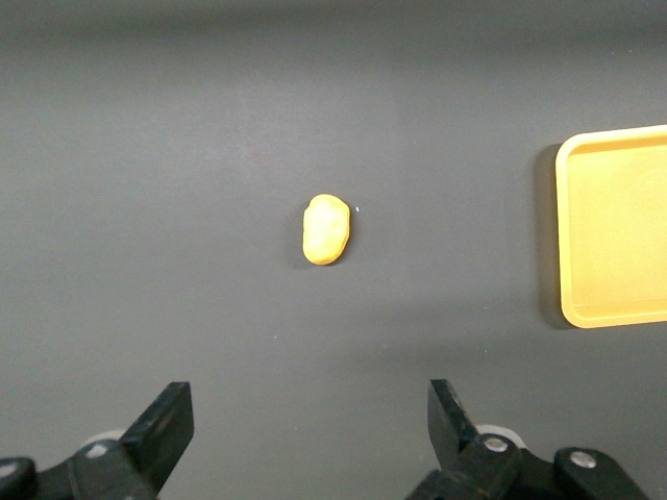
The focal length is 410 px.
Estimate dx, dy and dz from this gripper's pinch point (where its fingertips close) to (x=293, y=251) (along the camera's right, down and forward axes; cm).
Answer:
(-5.1, -6.6, 41.1)

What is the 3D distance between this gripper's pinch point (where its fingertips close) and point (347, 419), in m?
0.473

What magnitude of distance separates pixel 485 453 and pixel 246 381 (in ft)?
1.777

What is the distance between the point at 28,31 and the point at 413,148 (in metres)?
0.548

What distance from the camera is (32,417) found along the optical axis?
23.98 inches

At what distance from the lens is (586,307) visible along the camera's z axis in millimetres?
570

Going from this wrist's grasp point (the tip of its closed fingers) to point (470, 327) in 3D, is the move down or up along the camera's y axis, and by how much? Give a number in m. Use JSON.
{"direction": "down", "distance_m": 0.043}

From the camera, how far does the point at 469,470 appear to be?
9.4 centimetres

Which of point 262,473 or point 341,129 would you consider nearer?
point 341,129

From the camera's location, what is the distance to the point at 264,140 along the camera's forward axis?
1.831 feet

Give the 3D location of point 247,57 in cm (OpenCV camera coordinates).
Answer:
(-12.1, -26.8, 54.6)

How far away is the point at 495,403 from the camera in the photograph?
0.593 meters

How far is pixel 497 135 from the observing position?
0.551 m

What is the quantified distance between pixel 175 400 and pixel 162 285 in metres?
0.489

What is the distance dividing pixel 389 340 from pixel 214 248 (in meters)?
0.284

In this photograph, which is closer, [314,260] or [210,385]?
[314,260]

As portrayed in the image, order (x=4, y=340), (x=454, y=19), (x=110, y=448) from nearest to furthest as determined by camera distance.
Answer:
(x=110, y=448) < (x=454, y=19) < (x=4, y=340)

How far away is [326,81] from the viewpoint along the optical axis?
1.797 feet

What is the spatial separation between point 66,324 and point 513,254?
0.658 m

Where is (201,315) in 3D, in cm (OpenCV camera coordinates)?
(-19.7, 8.8, 58.7)

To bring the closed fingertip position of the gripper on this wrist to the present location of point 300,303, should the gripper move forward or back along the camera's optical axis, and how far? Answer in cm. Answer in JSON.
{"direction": "forward", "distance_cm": 41.9}

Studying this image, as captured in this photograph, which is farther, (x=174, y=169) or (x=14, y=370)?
(x=14, y=370)

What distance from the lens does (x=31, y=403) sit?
60.7cm

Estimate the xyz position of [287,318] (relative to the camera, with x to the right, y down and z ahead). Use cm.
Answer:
(-7.2, 9.2, 58.5)

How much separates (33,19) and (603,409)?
0.976 metres

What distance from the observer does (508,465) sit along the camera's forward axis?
0.318 feet

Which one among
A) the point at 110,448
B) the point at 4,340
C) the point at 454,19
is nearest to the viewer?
the point at 110,448
